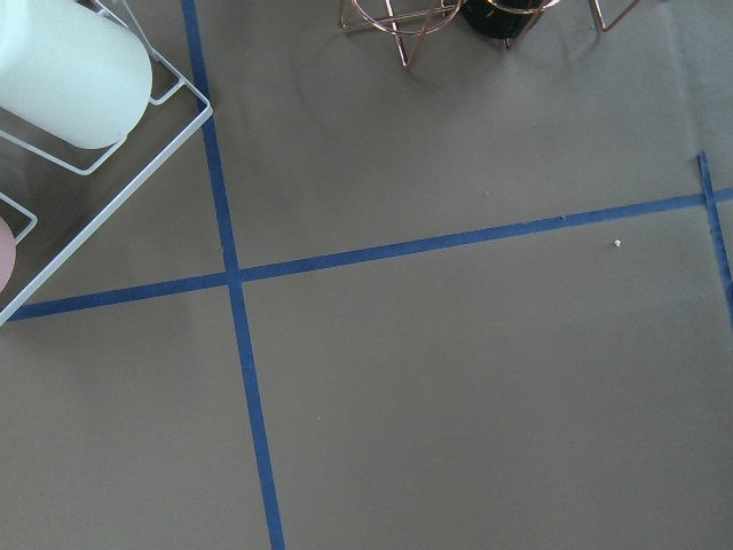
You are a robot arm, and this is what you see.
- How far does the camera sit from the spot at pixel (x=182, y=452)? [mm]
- Approximately 386 mm.
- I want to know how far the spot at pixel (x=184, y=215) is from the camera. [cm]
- The spot at pixel (x=184, y=215) sits about 39.8 cm away.
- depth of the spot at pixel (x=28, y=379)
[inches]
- Looks like 14.8 in.
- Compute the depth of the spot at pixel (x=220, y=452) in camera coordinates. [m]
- Roughly 0.390 m.
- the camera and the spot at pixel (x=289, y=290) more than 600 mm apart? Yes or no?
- no
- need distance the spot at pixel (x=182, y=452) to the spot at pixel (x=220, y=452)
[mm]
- My estimate is 27 mm.
